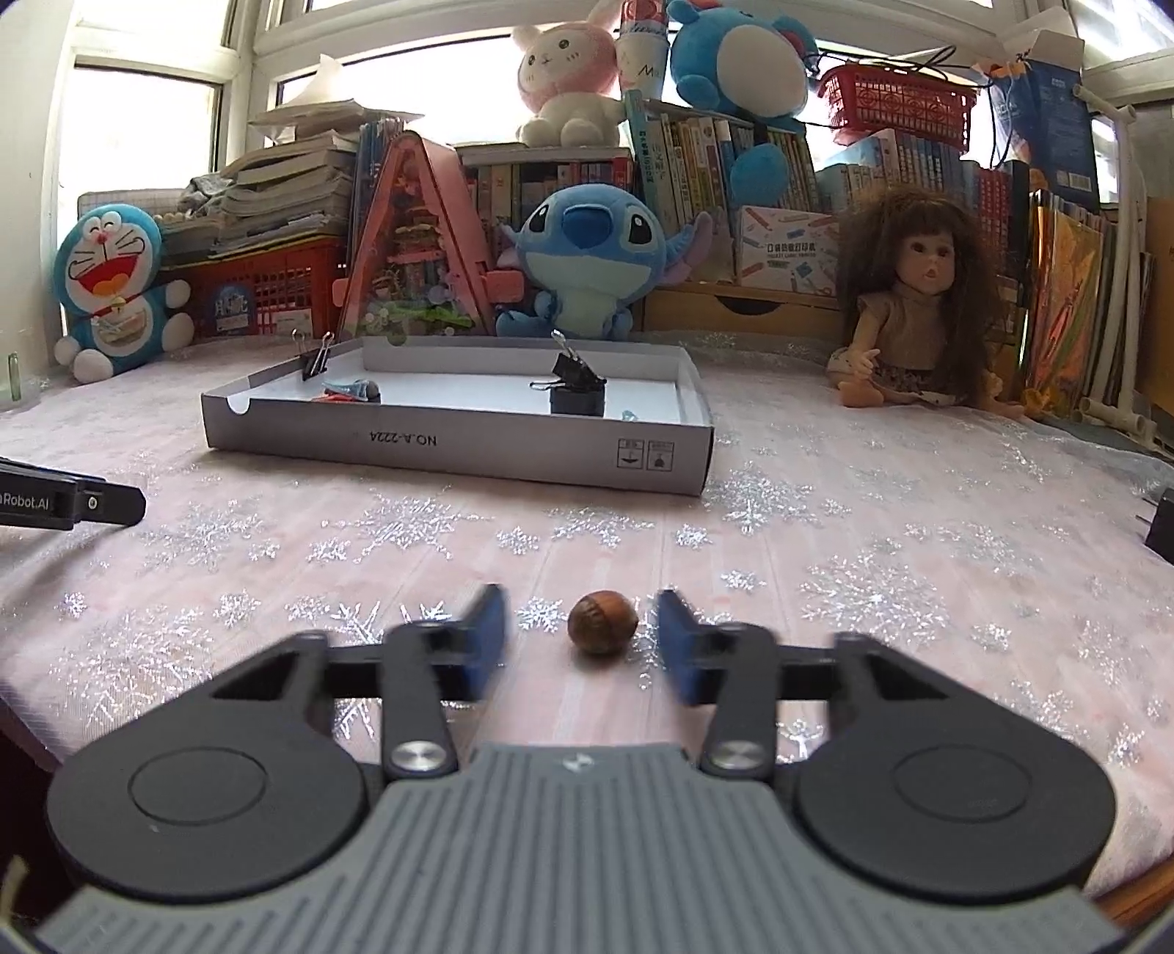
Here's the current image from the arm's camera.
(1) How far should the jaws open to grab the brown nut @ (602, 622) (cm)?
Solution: roughly 2.0 cm
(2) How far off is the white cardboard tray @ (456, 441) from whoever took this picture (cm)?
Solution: I'd say 26.6 cm.
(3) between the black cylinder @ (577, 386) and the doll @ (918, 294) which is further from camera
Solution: It's the doll.
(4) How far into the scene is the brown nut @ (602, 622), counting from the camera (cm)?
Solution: Around 15.7 cm.
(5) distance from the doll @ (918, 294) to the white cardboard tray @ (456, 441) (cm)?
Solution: About 46.9 cm.
